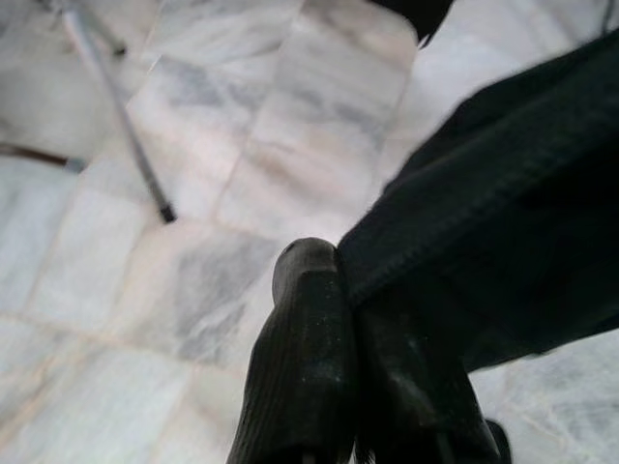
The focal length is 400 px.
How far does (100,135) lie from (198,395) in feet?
1.860

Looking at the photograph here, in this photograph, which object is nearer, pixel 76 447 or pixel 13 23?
pixel 76 447

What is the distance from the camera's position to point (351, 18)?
98.1 centimetres

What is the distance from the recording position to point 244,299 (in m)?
0.708

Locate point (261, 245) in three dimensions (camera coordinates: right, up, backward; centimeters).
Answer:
(-10.1, -2.7, -74.5)

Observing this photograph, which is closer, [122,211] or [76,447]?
[76,447]

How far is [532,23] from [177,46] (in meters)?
0.906

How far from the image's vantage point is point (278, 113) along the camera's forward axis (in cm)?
85.8

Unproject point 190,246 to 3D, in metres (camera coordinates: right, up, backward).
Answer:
(-0.233, -0.028, -0.731)

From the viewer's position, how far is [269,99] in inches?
34.26

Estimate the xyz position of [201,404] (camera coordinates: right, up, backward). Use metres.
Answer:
(-0.185, -0.285, -0.637)

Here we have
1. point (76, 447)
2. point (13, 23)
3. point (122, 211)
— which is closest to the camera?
point (76, 447)

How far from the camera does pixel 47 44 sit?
89.1 centimetres

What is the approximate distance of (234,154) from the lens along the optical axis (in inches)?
32.00

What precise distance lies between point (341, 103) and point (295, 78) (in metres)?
0.125

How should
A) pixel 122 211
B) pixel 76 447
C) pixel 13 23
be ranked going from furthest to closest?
1. pixel 13 23
2. pixel 122 211
3. pixel 76 447

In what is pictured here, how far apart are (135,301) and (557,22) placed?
1219mm

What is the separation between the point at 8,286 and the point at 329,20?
2.949ft

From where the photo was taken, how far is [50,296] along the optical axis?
0.679 metres

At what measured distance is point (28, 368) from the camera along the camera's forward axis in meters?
0.635

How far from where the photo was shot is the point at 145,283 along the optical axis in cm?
69.9

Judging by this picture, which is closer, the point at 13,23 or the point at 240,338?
the point at 240,338

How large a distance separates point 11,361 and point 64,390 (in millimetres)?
103
